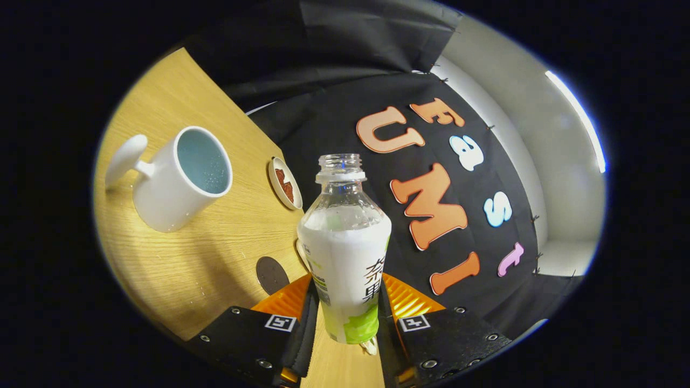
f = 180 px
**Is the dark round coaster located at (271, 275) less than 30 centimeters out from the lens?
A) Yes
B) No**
A)

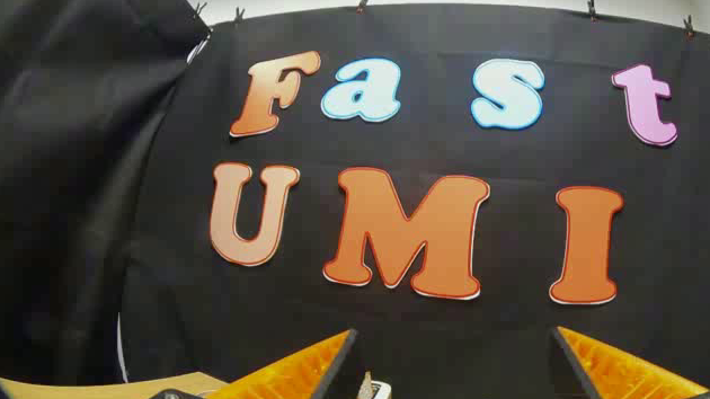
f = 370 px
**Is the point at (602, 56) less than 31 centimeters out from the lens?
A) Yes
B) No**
B)

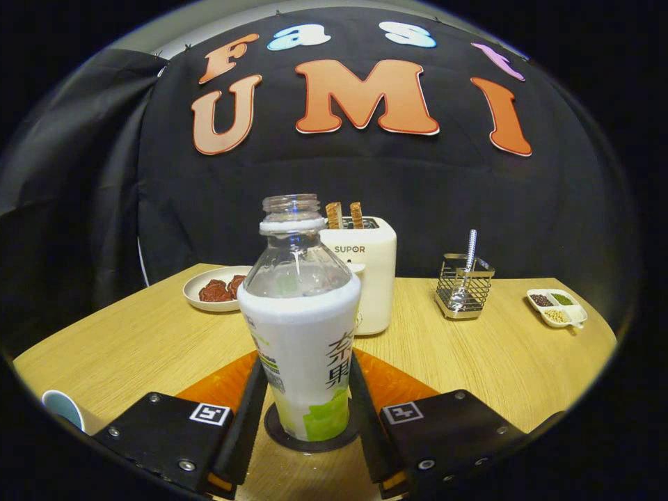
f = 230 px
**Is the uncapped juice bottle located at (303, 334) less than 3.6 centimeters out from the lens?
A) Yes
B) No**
B)

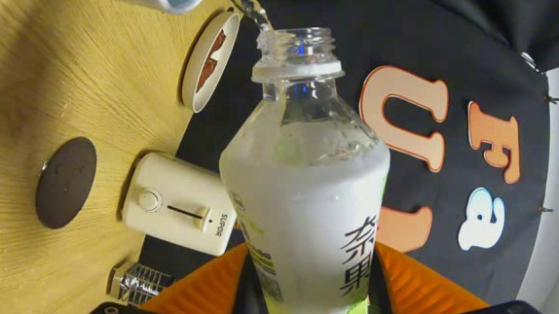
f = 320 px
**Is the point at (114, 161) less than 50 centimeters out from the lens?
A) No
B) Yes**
B)

